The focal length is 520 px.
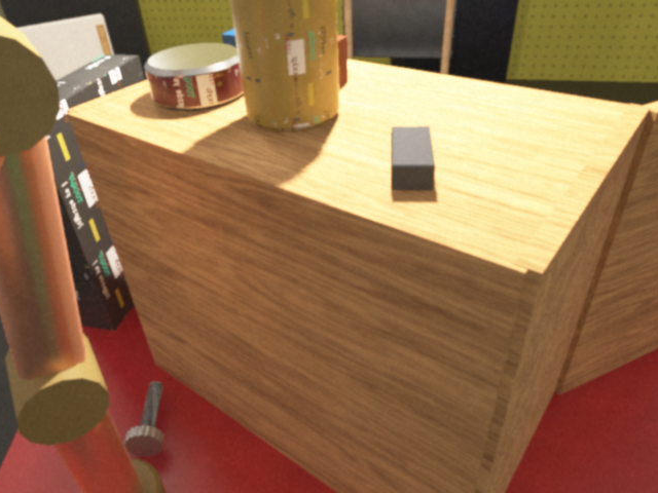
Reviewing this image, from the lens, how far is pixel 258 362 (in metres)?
0.461

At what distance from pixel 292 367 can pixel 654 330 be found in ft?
1.399

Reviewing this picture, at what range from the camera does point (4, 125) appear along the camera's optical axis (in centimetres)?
24.8

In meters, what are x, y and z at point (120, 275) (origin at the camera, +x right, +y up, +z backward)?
(-0.280, -0.039, -0.686)

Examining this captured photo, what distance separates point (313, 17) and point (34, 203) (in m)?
0.208

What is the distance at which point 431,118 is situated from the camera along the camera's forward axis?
0.397m

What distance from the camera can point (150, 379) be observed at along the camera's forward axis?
61.7 cm

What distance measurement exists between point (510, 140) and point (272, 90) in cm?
16.8

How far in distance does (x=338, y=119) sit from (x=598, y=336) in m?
0.357

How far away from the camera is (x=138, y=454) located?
530mm

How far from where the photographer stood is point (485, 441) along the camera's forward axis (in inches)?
12.89

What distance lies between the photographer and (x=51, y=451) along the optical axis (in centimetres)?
54.2

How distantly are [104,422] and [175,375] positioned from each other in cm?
21.7

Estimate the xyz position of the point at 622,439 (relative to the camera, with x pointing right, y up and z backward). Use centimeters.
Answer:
(29.5, -19.4, -53.7)

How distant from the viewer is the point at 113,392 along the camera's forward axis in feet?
1.977

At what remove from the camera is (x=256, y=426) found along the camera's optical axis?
1.770ft

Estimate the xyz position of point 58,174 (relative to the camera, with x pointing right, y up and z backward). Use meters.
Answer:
(-0.295, 0.079, -0.552)
